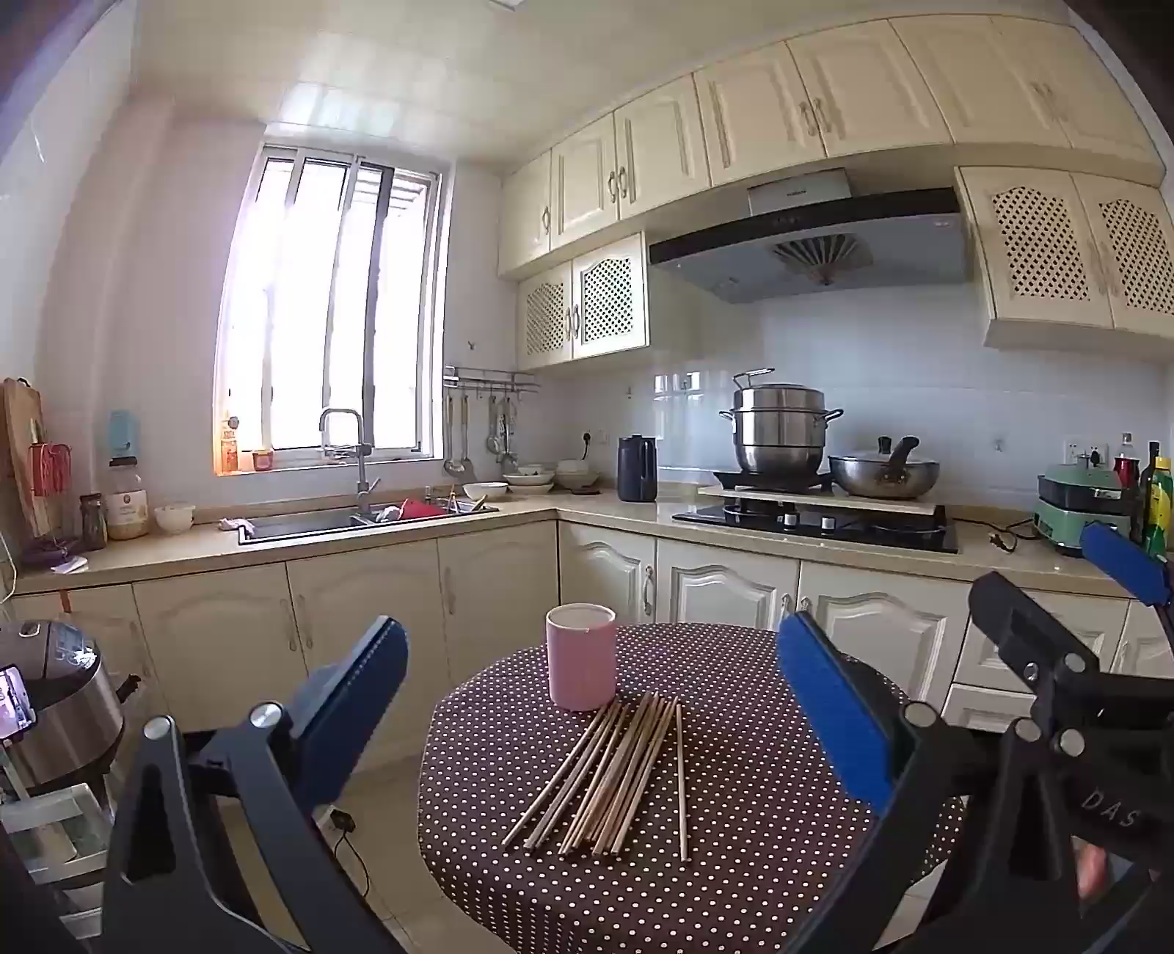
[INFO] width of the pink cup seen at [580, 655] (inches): 3
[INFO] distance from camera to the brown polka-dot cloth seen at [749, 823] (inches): 11
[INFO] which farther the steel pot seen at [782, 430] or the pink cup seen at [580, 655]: steel pot
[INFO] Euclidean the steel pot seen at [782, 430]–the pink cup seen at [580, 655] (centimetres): 93
